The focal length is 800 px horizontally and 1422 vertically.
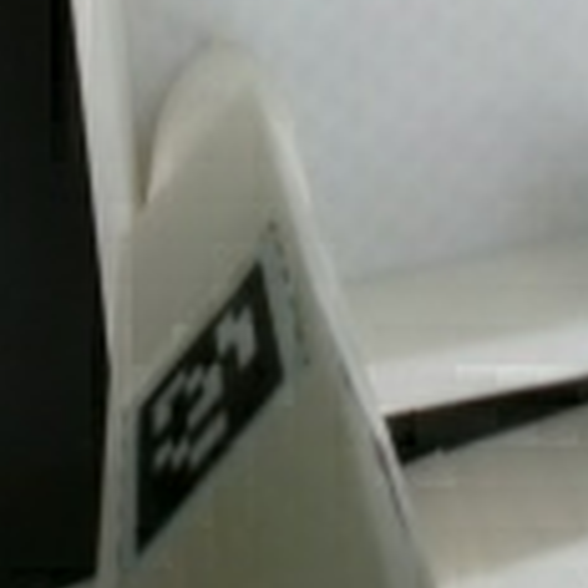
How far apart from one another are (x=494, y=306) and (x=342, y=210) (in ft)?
0.118

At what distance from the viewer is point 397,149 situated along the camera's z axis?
0.189m

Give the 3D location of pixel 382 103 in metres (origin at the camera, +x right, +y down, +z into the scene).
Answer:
(0.020, -0.025, 0.186)

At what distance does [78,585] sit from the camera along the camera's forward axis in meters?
0.204

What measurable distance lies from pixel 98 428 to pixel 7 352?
0.96 inches

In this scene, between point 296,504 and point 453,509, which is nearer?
point 296,504

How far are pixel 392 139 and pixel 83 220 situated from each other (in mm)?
73

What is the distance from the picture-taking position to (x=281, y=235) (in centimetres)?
10.6

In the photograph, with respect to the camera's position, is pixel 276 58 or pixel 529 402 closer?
pixel 276 58

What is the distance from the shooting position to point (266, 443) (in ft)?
0.276

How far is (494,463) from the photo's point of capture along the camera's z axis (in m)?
0.205

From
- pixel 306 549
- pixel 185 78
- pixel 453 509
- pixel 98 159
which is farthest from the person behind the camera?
pixel 453 509

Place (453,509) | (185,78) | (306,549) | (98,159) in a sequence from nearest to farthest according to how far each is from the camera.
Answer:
(306,549)
(98,159)
(185,78)
(453,509)

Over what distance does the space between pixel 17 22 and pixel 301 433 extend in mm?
116

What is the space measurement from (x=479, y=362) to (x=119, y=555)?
105mm

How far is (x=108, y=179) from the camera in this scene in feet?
0.511

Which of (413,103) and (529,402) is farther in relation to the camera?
(529,402)

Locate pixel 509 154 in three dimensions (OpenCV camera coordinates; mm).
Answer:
(50, -19, 193)

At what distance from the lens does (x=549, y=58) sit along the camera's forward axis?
189 mm

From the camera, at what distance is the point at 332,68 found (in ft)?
0.601

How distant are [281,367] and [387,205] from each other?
0.105 m

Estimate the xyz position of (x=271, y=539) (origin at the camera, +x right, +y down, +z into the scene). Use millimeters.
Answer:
(-2, 13, 76)

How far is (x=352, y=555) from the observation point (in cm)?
7.0
